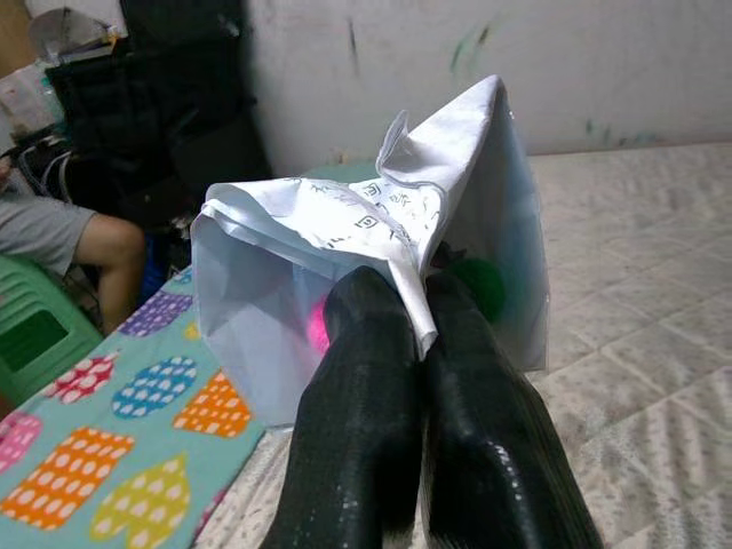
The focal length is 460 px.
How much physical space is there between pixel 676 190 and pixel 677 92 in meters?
0.288

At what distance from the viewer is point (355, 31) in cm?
122.3

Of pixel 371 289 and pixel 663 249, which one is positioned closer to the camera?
pixel 371 289

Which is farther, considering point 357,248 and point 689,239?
point 689,239

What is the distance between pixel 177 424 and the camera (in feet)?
2.187

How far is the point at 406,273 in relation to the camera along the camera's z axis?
0.283ft

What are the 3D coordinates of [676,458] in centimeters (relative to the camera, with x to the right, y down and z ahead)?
(30.5, 17.7, 45.3)

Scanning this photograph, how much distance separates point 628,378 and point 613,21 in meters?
0.825

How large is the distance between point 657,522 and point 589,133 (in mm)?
949

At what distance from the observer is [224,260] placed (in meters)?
0.118

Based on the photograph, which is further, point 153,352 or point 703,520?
point 153,352

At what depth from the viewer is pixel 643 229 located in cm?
79.6

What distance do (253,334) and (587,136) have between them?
1.210m

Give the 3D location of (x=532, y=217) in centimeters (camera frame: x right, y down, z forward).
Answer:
(4.5, -1.5, 12.2)

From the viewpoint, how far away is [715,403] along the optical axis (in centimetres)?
49.3

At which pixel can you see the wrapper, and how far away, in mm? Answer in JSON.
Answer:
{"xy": [352, 222], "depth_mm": 105}

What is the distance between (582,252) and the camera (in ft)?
2.555

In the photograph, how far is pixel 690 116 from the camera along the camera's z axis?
3.345 feet
